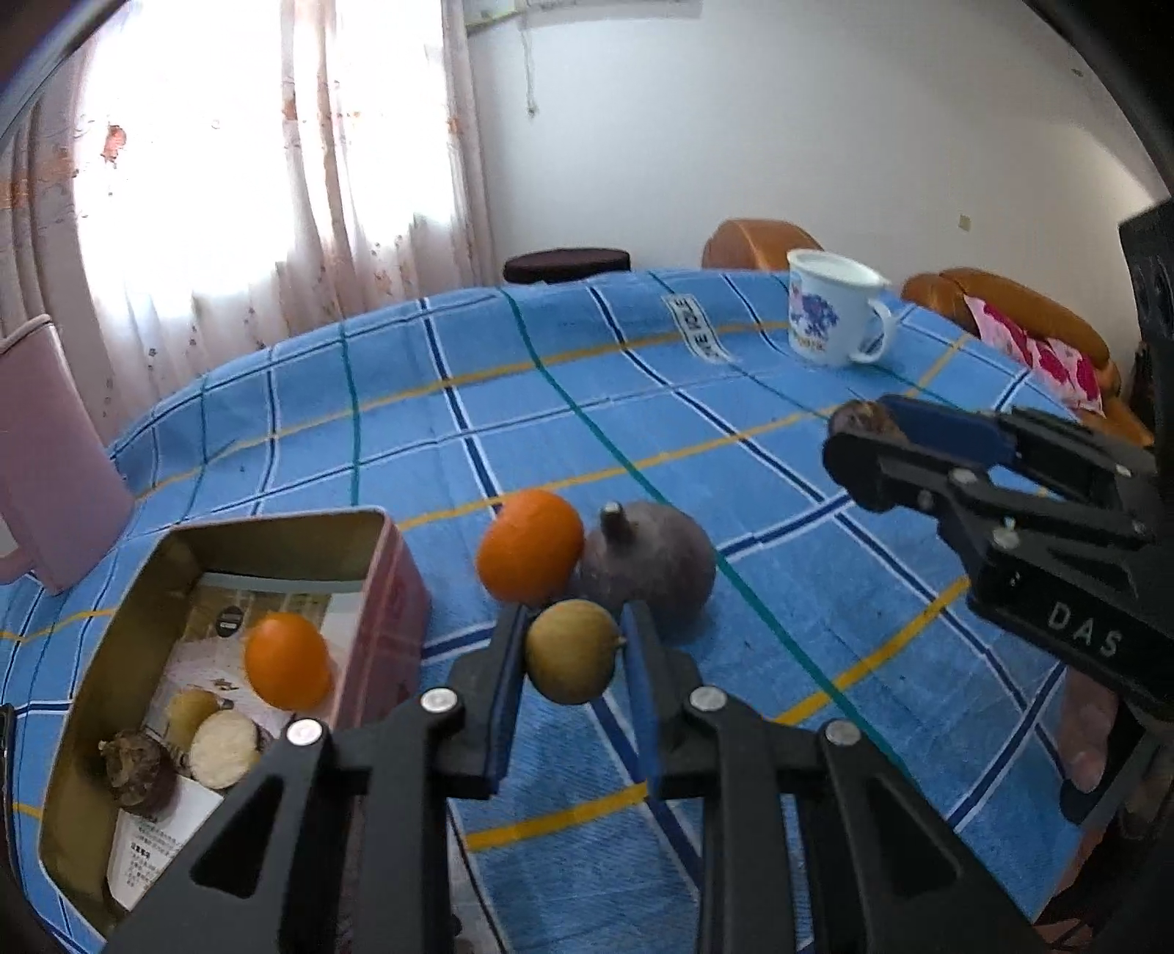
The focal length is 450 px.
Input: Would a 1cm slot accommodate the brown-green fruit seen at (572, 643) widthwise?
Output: No.
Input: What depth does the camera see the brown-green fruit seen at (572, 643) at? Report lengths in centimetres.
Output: Approx. 10.3cm.
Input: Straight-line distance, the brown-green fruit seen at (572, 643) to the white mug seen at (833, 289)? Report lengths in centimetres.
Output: Approx. 37.7cm.
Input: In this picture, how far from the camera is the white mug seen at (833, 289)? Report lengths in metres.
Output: Approx. 0.311m.
